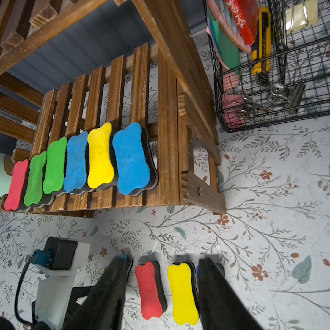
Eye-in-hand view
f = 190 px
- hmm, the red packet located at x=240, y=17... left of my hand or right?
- right
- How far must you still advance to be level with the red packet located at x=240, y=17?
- 28.9 cm
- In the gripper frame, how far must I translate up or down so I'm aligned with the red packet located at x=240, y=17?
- up: 14.6 cm
